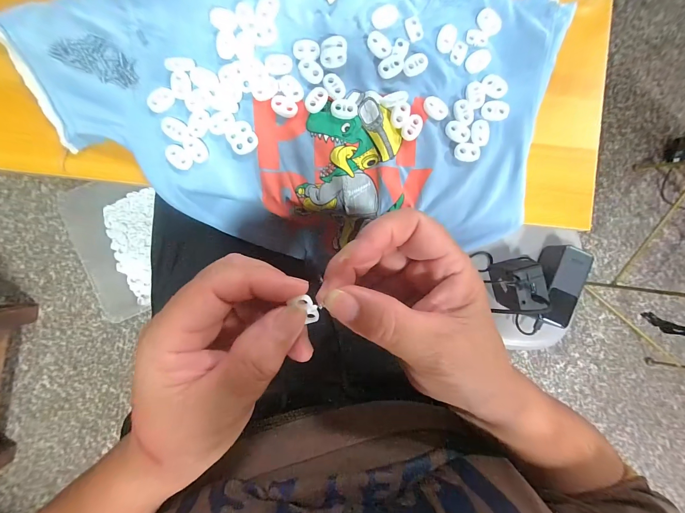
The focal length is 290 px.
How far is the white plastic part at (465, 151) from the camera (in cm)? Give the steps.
Opposite edges: (453, 152), (480, 152)
Real span ≈ 2.4 cm
Apparent span = 480 - 453 = 27 px
Depth = focal length * real span / apparent span = 290 * 2.4 / 27 = 25.8 cm
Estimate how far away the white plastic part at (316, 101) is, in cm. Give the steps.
Opposite edges: (324, 88), (308, 111)
Real span ≈ 2.4 cm
Apparent span = sqrt((324 - 308)^2 + (111 - 88)^2) = 28 px
Depth = focal length * real span / apparent span = 290 * 2.4 / 28 = 24.9 cm
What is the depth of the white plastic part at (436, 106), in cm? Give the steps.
Opposite edges: (423, 108), (448, 108)
Real span ≈ 2.2 cm
Apparent span = 448 - 423 = 25 px
Depth = focal length * real span / apparent span = 290 * 2.2 / 25 = 25.5 cm
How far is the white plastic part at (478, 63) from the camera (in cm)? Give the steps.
Opposite edges: (465, 69), (490, 53)
Real span ≈ 2.6 cm
Apparent span = sqrt((490 - 465)^2 + (69 - 53)^2) = 30 px
Depth = focal length * real span / apparent span = 290 * 2.6 / 30 = 25.1 cm
